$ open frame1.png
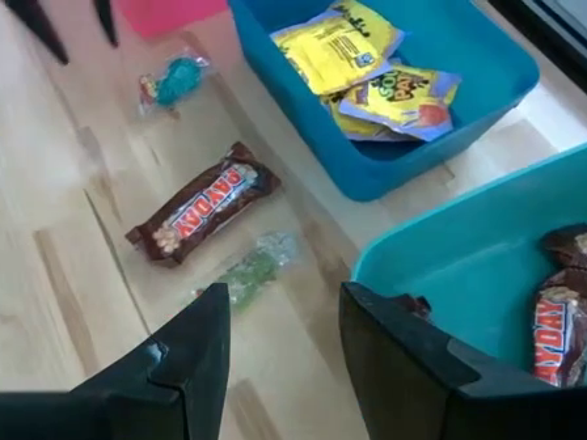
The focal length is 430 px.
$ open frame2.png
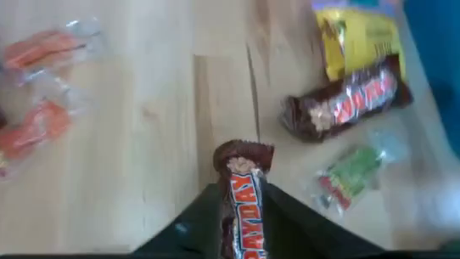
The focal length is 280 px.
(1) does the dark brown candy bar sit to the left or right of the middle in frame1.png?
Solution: right
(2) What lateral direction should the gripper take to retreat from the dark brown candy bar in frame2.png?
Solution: left
